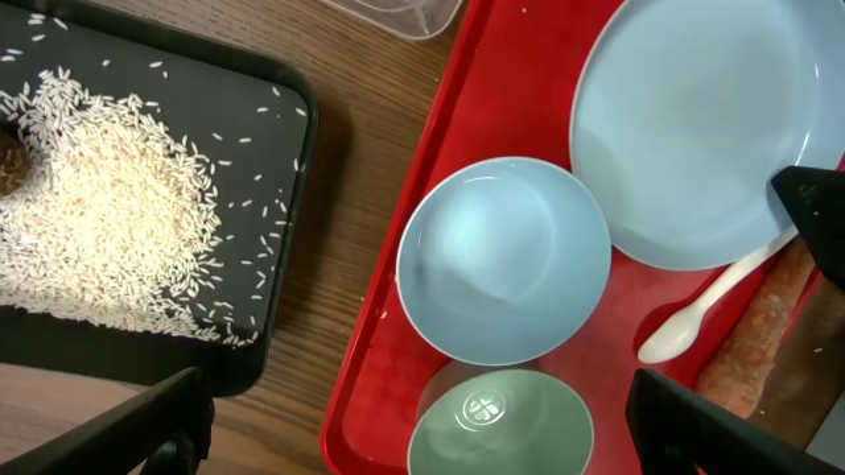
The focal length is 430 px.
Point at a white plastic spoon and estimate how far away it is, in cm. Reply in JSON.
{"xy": [670, 341], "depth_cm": 30.6}
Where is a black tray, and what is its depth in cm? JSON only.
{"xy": [45, 342], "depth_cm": 24.2}
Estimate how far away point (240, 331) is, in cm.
27.4
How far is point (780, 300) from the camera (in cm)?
29.6
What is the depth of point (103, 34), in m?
0.220
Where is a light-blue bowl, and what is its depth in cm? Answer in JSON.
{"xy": [503, 261], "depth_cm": 28.0}
